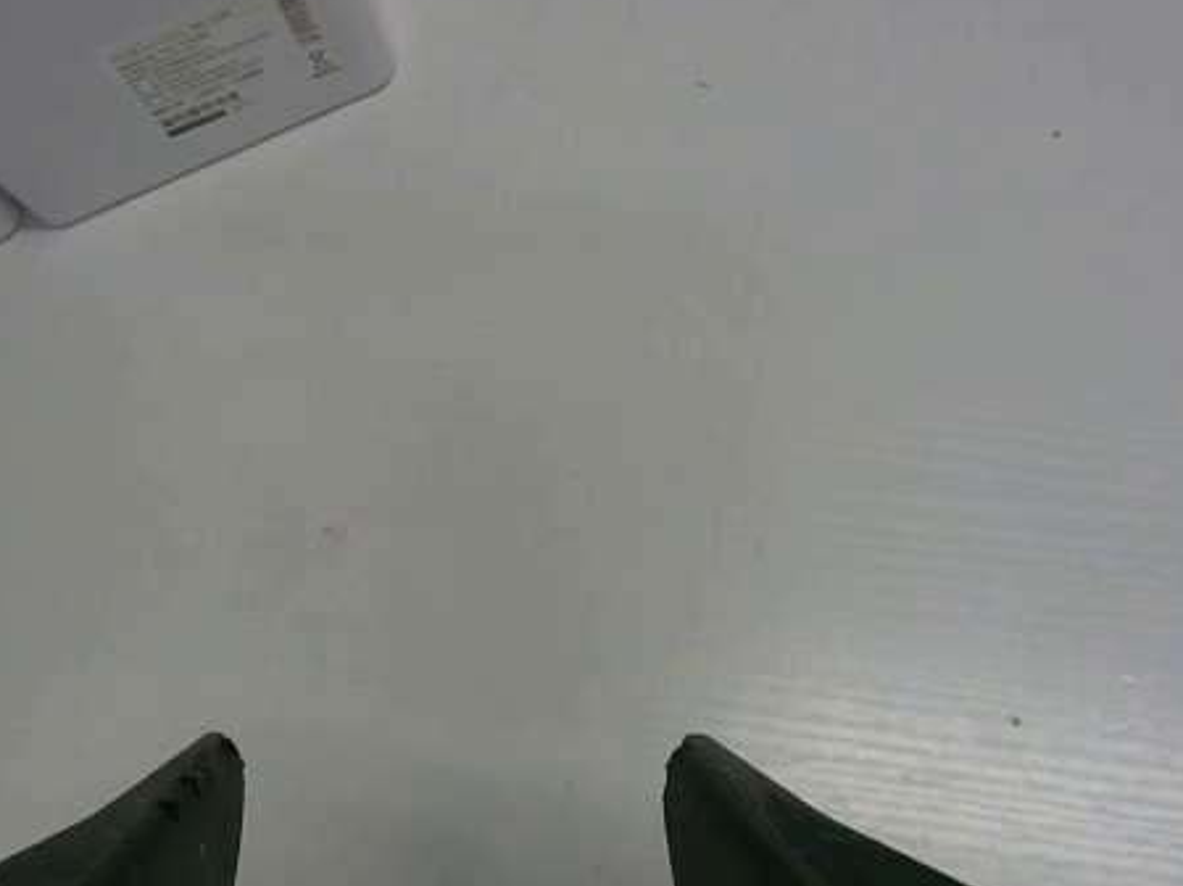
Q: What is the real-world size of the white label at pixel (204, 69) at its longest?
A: About 63 millimeters
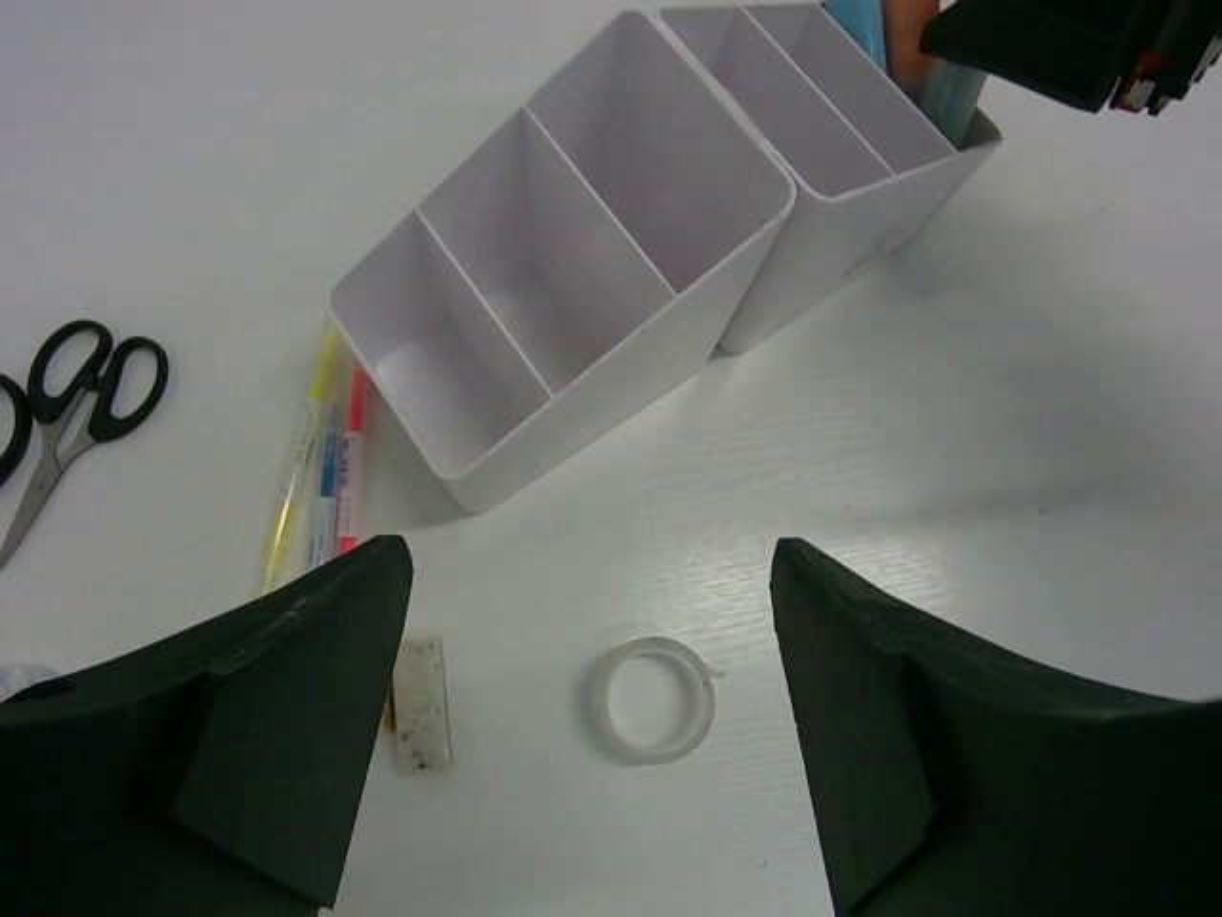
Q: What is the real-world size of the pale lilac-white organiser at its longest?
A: About 257 millimeters
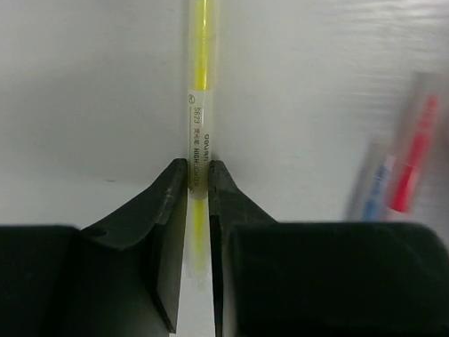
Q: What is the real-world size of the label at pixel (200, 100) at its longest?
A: About 46 millimeters
